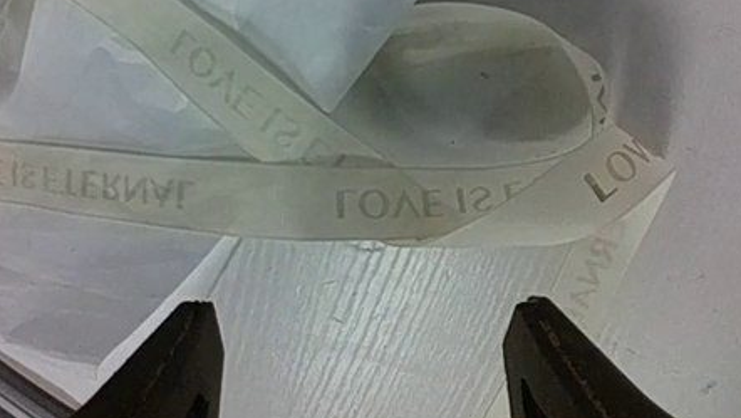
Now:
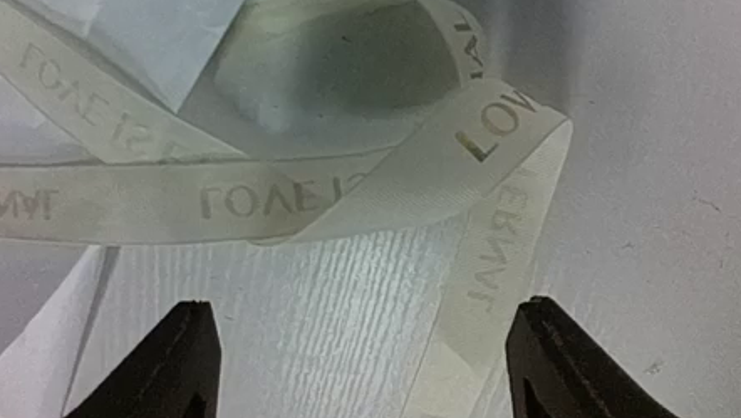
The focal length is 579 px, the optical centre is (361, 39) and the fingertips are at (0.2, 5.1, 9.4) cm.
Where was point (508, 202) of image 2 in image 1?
[610, 232]
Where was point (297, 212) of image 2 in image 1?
[424, 218]
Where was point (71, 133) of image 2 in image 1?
[217, 121]
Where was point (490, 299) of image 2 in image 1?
[581, 316]
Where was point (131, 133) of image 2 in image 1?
[280, 127]
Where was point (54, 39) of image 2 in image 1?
[209, 27]
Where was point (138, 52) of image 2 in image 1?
[292, 49]
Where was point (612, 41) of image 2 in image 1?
[711, 98]
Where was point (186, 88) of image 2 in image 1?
[341, 89]
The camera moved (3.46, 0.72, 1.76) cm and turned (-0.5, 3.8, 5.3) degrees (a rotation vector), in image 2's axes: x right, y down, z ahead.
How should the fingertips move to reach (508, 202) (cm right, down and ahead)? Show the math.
Same point in image 1: (610, 232)
Lens distortion: too large to triangulate
Estimated depth ≈ 17.4 cm
Right of the camera ≈ 4.6 cm
Down from the camera ≈ 5.1 cm
From the fingertips = (right, down, depth) - fingertips = (4.6, 5.1, 17.4) - (0.2, 5.1, 9.4) = (4.4, 0.0, 8.0) cm
Between the fingers? no
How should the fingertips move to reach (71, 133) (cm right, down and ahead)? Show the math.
Same point in image 1: (217, 121)
Lens distortion: too large to triangulate
Estimated depth ≈ 16.3 cm
Right of the camera ≈ -9.0 cm
Down from the camera ≈ 2.9 cm
From the fingertips = (right, down, depth) - fingertips = (-9.0, 2.9, 16.3) - (0.2, 5.1, 9.4) = (-9.2, -2.2, 6.9) cm
Between the fingers? no
